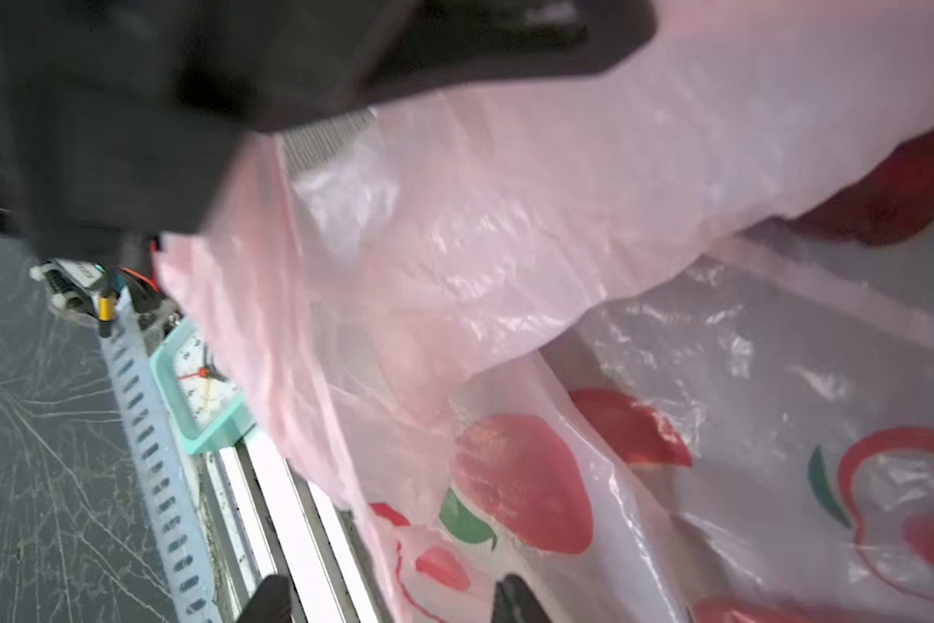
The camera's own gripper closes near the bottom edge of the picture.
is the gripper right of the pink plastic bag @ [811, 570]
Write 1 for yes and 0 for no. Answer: 0
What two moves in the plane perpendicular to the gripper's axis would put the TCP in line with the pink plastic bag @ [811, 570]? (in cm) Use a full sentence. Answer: To center the pink plastic bag @ [811, 570] on the tool axis, the gripper moves 12.7 cm to the right and 5.8 cm down.
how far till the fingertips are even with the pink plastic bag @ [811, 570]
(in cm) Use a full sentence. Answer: Along the tool axis, the pink plastic bag @ [811, 570] sits beyond the tool tip by 5.1 cm.
